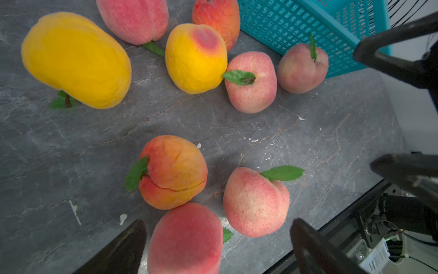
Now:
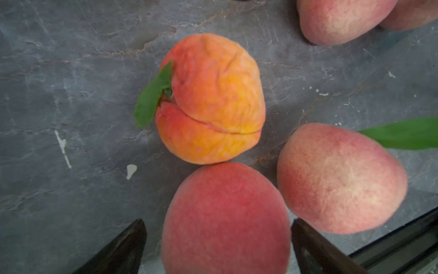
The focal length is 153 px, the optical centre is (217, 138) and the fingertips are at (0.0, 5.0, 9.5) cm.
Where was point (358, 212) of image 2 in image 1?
[258, 222]
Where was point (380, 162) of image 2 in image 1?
[264, 192]
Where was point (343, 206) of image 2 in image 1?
[250, 220]
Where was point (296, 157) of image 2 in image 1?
[228, 193]
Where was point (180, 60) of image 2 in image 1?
[151, 155]
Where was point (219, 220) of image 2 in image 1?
[176, 240]
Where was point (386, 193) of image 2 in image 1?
[269, 209]
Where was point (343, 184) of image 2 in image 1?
[248, 207]
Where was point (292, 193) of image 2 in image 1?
[229, 215]
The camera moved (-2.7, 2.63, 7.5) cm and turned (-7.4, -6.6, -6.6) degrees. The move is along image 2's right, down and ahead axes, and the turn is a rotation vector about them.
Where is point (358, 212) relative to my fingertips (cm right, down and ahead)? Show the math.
Match in image 1: (258, 222)
Lens distortion: small
With the camera's turn undone = (258, 222) rotated by (7.4, 6.6, 6.6) degrees = (266, 205)
Shift in x = 266 - 358 = -92 px
Pixels from centre = 266 - 217 = 49 px
Depth = (focal length × move right - pixels from centre × move ahead) / shift = (153 × (-2.7) - 49 × 7.5) / (-92) = (-413.1 - 367.5) / (-92) = -780.6 / (-92) = 8.5 cm
Right of the camera ≈ 7.9 cm
Down from the camera ≈ 3.8 cm
Offset = (right, down, depth) - fingertips = (7.9, 3.8, 8.5) - (0.0, 5.0, 9.5) = (7.9, -1.2, -1.0) cm
Between the fingers? no
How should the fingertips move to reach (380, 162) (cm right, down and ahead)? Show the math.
Match in image 1: (264, 192)
Lens distortion: small
With the camera's turn undone = (264, 192) rotated by (7.4, 6.6, 6.6) degrees = (276, 178)
Shift in x = 276 - 380 = -104 px
Pixels from centre = 276 - 217 = 59 px
Depth = (focal length × move right - pixels from centre × move ahead) / shift = (153 × (-2.7) - 59 × 7.5) / (-104) = (-413.1 - 442.5) / (-104) = -855.6 / (-104) = 8.2 cm
Right of the camera = (x - centre x) × depth / focal length = (380 - 217) × 8.2 / 153 = 8.7 cm
Down from the camera = (y - centre y) × depth / focal length = (162 - 138) × 8.2 / 153 = 1.3 cm
Offset = (right, down, depth) - fingertips = (8.7, 1.3, 8.2) - (0.0, 5.0, 9.5) = (8.7, -3.7, -1.3) cm
Between the fingers? no
